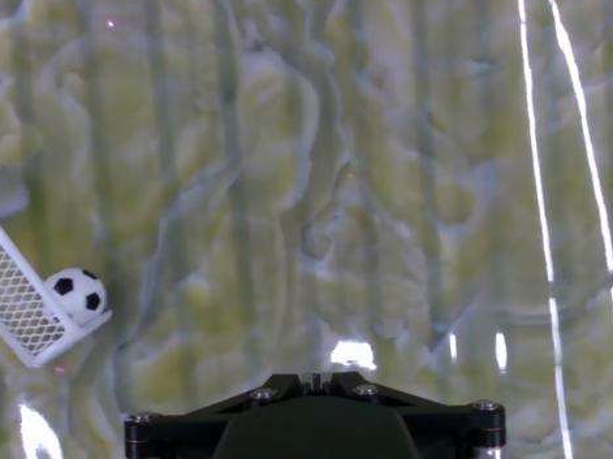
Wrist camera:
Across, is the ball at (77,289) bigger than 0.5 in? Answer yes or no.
yes
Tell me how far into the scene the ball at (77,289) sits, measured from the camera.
33.1 cm, roughly.
